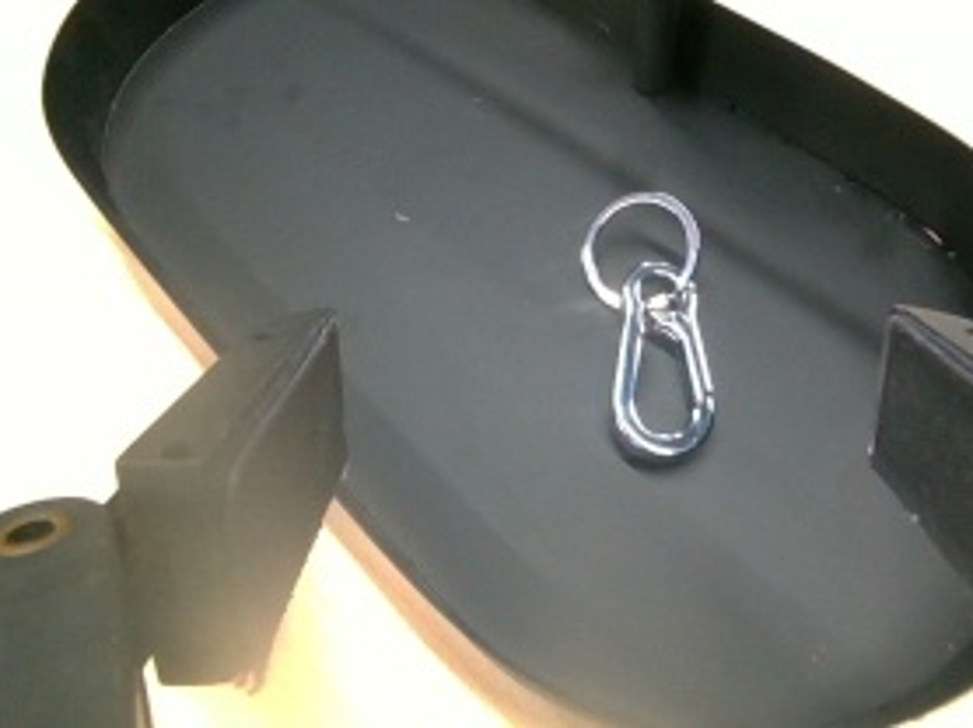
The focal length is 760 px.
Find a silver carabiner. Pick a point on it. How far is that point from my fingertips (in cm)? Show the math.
Where the fingertips would meet: at (601, 351), depth ≈ 11.2 cm
Silver carabiner: at (659, 316), depth ≈ 18.5 cm
Forward = object depth - fingertip depth = 18.5 - 11.2 = 7.3 cm
Right of the fingertips ≈ 2.0 cm
Down from the fingertips ≈ -0.4 cm
Distance = √(forward² + right² + down²) = √(7.3² + 2.0² + (-0.4)²) = 7.6 cm
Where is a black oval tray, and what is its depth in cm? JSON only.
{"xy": [355, 124], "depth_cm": 23.2}
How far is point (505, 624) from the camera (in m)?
0.154
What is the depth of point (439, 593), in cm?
15.4
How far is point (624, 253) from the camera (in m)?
0.199
